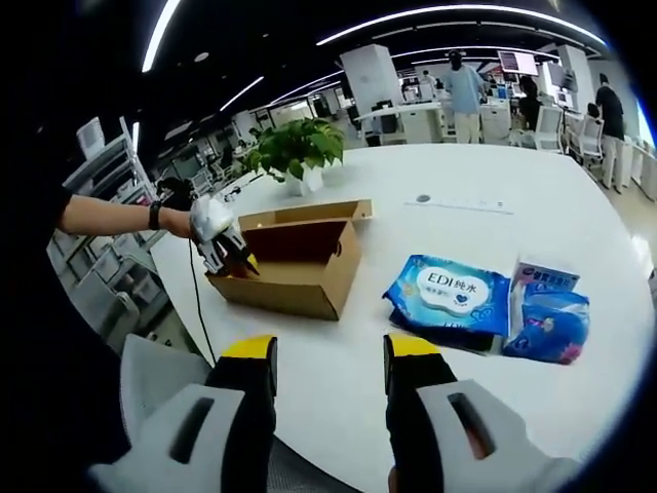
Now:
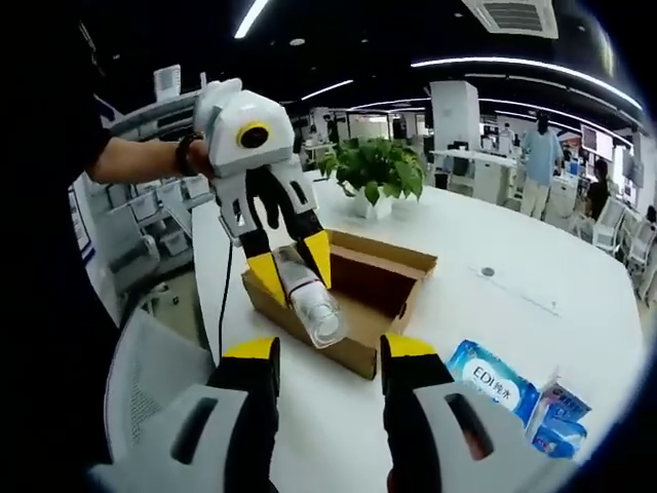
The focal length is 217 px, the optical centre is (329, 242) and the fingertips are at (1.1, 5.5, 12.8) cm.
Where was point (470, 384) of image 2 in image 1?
[428, 289]
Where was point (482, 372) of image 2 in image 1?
[438, 276]
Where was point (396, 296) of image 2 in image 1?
[333, 241]
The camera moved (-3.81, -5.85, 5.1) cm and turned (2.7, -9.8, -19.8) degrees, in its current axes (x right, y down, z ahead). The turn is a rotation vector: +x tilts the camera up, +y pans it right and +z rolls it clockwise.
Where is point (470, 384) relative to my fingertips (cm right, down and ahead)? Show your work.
Match in image 1: (428, 289)
Lens distortion: too large to triangulate
Estimated depth ≈ 19.4 cm
Right of the camera ≈ 18.6 cm
Down from the camera ≈ 18.7 cm
From the fingertips = (right, down, depth) − fingertips = (18.6, 18.7, 19.4) − (1.1, 5.5, 12.8) = (17.5, 13.2, 6.6) cm
Would the fingertips close on that exact spot? no
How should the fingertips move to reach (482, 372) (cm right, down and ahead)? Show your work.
Match in image 1: (438, 276)
Lens distortion: too large to triangulate
Estimated depth ≈ 20.3 cm
Right of the camera ≈ 21.3 cm
Down from the camera ≈ 17.9 cm
From the fingertips = (right, down, depth) − fingertips = (21.3, 17.9, 20.3) − (1.1, 5.5, 12.8) = (20.2, 12.4, 7.5) cm
Would the fingertips close on that exact spot? no
